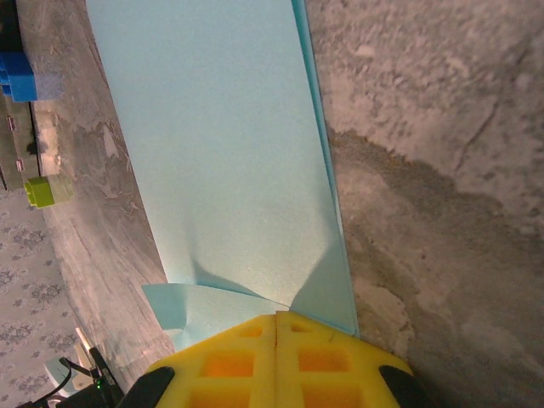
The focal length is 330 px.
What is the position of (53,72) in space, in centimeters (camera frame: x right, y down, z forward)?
(-16.0, -9.6, 23.9)

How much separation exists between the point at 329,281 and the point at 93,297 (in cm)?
39.7

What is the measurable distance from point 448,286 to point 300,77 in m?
0.047

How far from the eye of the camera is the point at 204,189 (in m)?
0.108

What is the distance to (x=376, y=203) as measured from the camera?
0.062 m

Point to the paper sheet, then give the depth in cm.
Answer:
[229,153], 9.2 cm

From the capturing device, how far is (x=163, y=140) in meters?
0.123

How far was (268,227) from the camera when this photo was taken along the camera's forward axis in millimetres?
88

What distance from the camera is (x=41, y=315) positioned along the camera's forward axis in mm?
656

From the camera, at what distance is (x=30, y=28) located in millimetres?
258

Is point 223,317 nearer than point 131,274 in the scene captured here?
Yes

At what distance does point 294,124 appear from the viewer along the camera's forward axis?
0.233 feet

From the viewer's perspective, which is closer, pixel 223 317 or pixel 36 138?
pixel 223 317

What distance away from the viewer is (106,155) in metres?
0.190

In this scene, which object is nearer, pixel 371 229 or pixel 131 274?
pixel 371 229

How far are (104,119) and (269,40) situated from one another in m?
0.137

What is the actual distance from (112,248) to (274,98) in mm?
209

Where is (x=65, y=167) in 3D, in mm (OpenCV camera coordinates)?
(-193, -34, 305)
